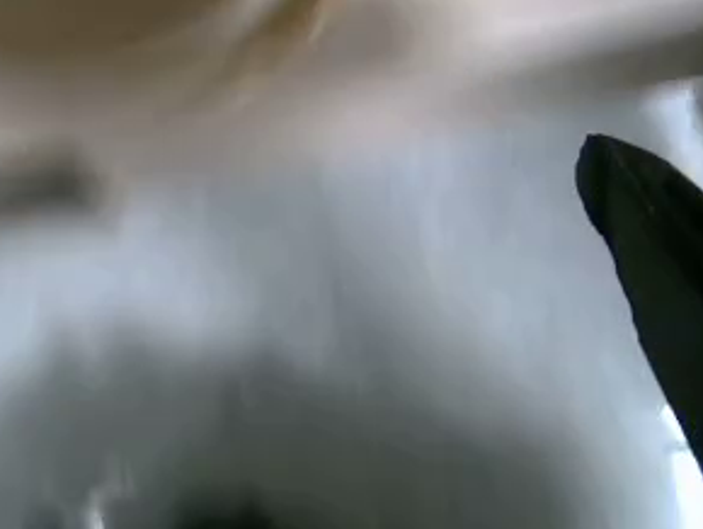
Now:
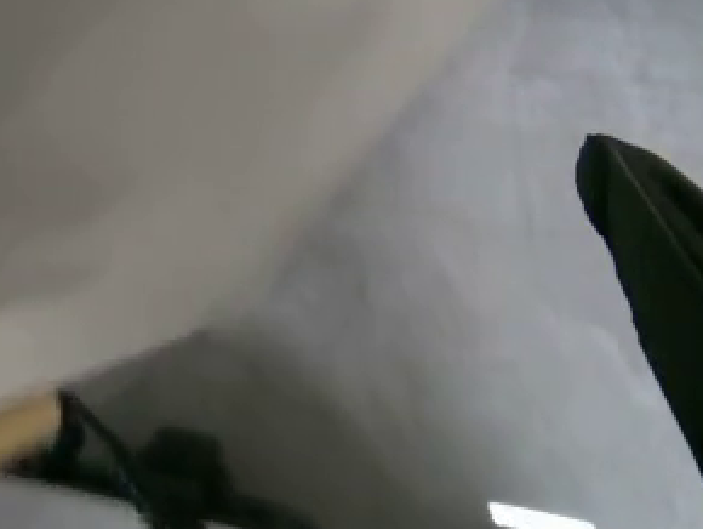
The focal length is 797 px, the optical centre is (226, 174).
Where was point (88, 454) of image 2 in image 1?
out of view
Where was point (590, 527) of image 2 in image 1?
out of view
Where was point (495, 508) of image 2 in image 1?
out of view
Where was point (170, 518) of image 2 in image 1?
out of view
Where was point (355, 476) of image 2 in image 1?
out of view
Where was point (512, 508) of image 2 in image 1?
out of view
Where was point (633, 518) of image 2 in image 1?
out of view
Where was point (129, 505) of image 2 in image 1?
out of view
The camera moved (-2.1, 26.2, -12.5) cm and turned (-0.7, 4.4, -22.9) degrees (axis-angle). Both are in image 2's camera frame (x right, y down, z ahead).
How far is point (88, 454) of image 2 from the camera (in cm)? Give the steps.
Same point in image 1: out of view, so can't triangulate
Depth by eye ≈ 52.6 cm
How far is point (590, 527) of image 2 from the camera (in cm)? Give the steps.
Same point in image 1: out of view, so can't triangulate
Depth by eye ≈ 65.6 cm
